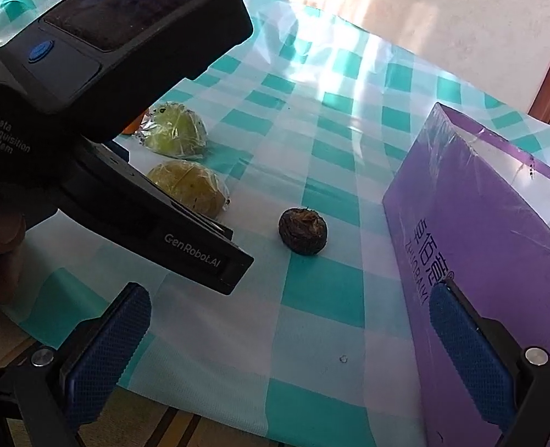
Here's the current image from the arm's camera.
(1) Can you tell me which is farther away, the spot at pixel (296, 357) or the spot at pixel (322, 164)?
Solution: Looks like the spot at pixel (322, 164).
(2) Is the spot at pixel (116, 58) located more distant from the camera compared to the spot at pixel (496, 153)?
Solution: Nope
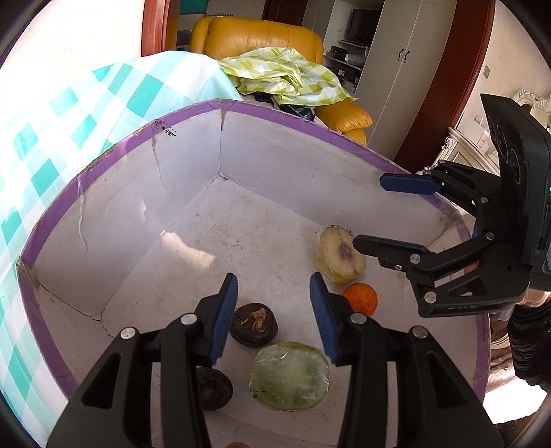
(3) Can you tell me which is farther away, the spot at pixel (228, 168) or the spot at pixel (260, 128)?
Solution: Looks like the spot at pixel (228, 168).
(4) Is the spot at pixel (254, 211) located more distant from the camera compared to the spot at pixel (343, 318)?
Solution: Yep
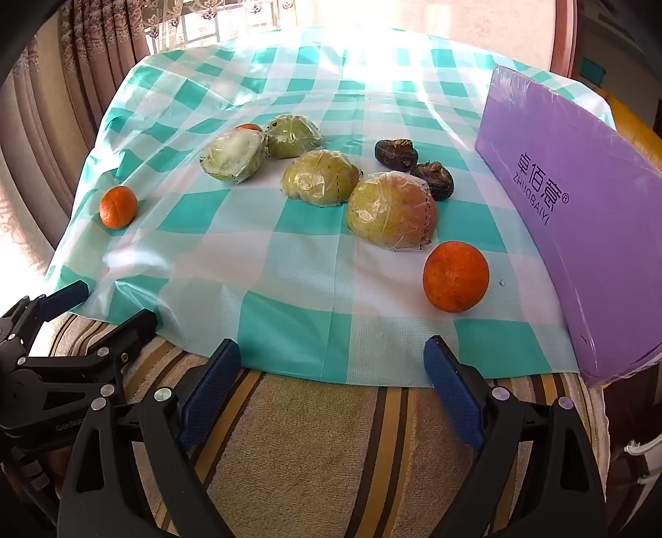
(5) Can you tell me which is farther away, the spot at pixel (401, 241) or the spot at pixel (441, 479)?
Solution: Looks like the spot at pixel (401, 241).
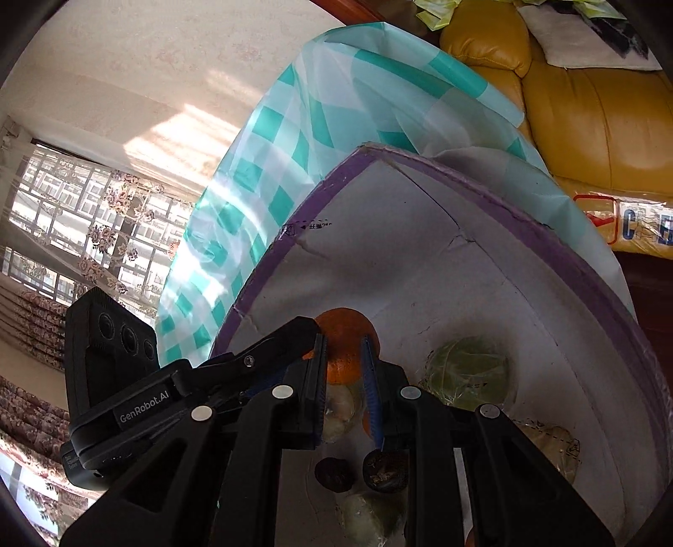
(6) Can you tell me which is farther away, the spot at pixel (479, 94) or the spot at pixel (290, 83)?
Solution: Looks like the spot at pixel (290, 83).
